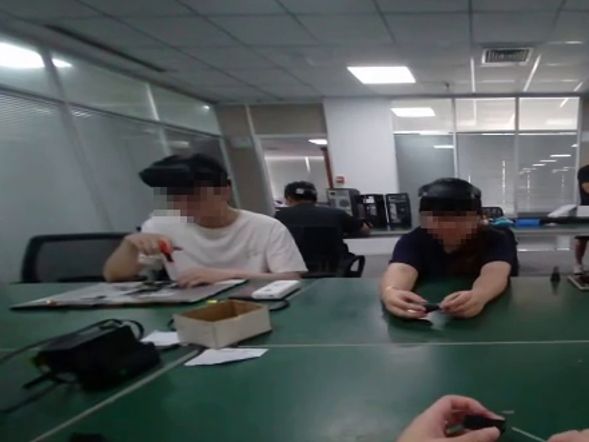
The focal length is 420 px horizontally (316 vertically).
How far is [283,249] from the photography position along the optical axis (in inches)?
66.66

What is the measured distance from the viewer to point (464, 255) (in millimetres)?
1187

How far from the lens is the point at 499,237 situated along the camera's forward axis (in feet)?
3.939

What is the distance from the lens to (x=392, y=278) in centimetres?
108.3

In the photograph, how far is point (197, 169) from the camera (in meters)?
1.661

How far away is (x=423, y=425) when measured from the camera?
33.3cm

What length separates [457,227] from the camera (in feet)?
3.915

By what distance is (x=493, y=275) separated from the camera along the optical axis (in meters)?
0.984
